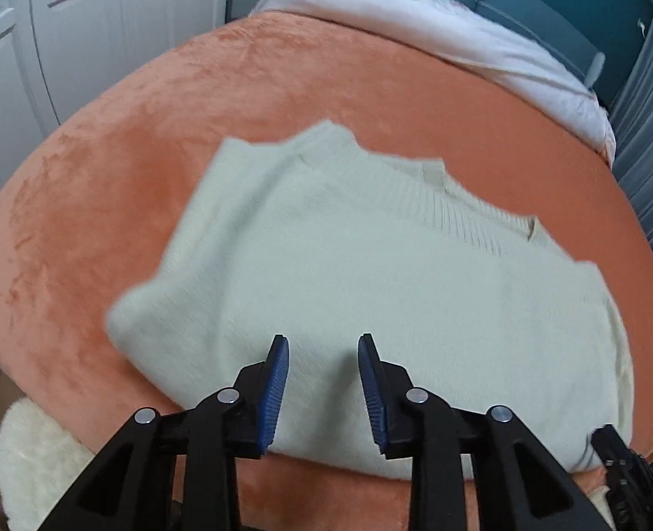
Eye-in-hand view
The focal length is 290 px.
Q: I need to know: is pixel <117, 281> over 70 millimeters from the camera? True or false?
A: True
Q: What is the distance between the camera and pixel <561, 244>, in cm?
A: 31.4
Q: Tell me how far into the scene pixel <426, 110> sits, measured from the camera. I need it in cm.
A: 40.2
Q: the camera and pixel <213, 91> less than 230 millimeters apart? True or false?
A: False
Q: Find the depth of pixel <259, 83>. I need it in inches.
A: 13.3
